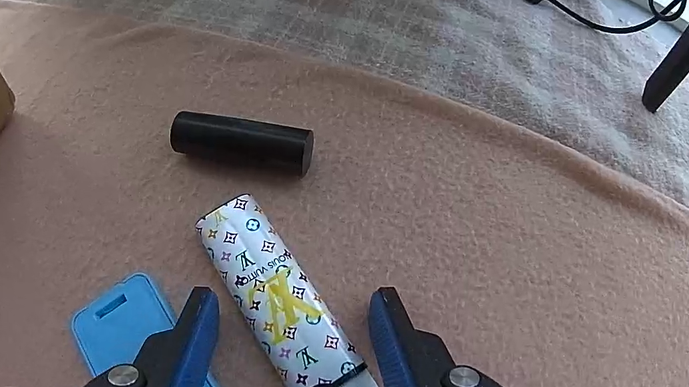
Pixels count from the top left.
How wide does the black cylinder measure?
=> roughly 18 millimeters
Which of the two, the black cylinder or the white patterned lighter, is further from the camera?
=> the black cylinder
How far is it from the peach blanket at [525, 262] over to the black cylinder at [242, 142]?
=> roughly 109 millimeters
